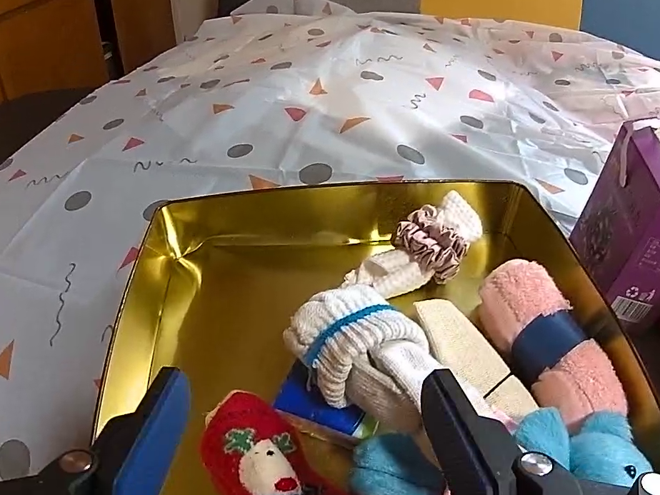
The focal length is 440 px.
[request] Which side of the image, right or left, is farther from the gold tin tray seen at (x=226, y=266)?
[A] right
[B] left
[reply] A
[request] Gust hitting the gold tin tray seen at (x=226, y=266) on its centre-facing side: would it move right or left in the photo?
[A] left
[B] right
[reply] A
